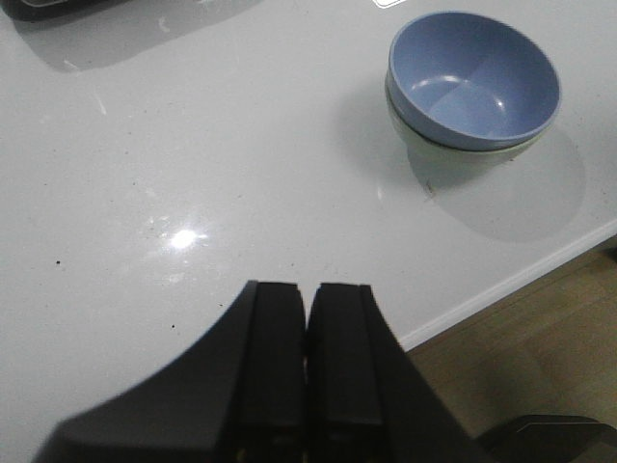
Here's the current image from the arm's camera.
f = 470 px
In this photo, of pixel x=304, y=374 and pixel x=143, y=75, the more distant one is pixel x=143, y=75.
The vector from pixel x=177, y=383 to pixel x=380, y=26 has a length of 48.4 cm.
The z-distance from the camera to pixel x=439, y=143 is 35.0 cm.
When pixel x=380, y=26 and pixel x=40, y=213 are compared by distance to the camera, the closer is pixel x=40, y=213.
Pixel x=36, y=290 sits 37.5 cm from the camera.
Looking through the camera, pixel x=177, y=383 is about 7.5 cm away.
